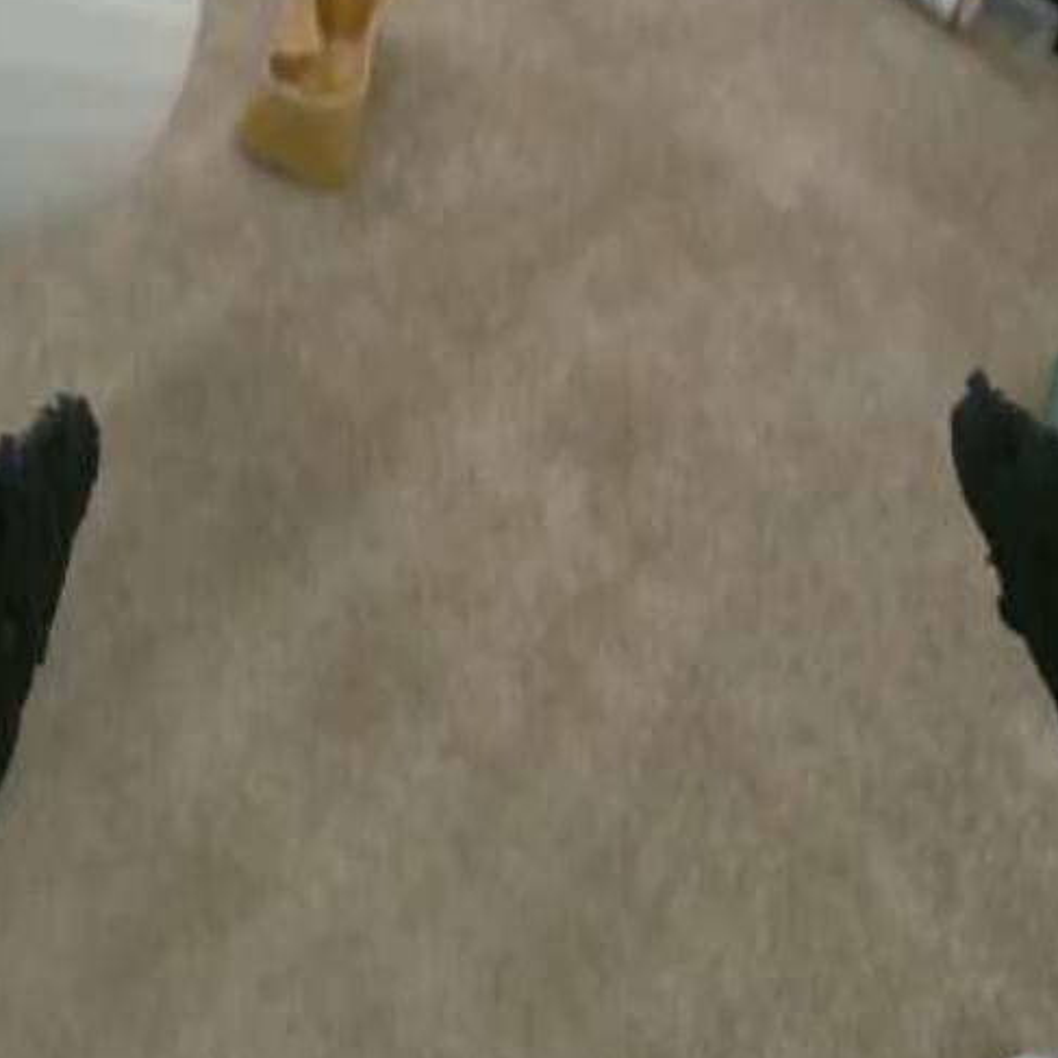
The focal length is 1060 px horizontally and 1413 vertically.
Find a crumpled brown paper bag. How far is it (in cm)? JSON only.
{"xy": [324, 57], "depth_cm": 78.8}
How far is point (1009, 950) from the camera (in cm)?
55.4
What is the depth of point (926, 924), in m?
0.557
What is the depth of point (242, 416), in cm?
68.1
